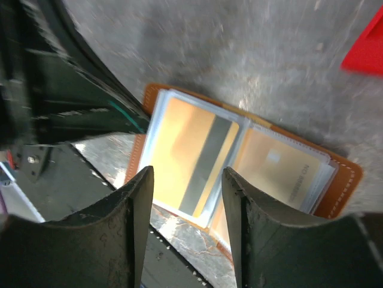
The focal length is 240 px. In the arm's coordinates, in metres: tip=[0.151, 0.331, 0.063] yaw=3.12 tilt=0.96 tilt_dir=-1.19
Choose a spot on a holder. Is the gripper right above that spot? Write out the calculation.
Holder: at (344, 180)
Going straight down, the gripper lands at: (206, 167)
Gap right in the picture ≈ 0.087 m
Gap up in the picture ≈ -0.004 m
Picture right, in the arm's axes = (cos(yaw), sin(yaw)) = (cos(3.12), sin(3.12)) = (-1.000, 0.022)
Picture up, in the arm's axes = (-sin(yaw), cos(yaw)) = (-0.022, -1.000)
Move = gap right × picture right + gap up × picture up = 0.087 × (-1.000, 0.022) + (-0.004) × (-0.022, -1.000) = (-0.087, 0.006) m
Goal = tip + move = (0.151, 0.331) + (-0.087, 0.006) = (0.064, 0.337) m
Length of the move = √((-0.087)² + 0.006²) = 0.087 m
Lined up (within 0.02 m)? 0.087 ≥ 0.02, so no
